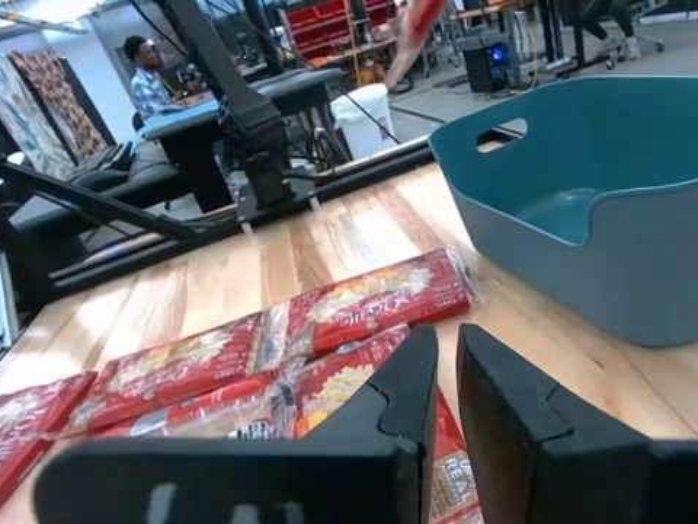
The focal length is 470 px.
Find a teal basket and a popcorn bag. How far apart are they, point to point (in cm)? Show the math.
Teal basket: pixel (647, 208), depth: about 23.5 cm
Popcorn bag: pixel (412, 293), depth: about 40.8 cm
Gap across the image: about 12.5 cm
Depth gap = 40.8 - 23.5 = 17.3 cm
Distance = sqrt(gap across the image^2 + depth gap^2) = sqrt(12.5^2 + 17.3^2) = 21.3 cm
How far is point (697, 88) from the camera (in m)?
0.38
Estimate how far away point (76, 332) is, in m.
0.56
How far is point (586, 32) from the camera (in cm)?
399.6
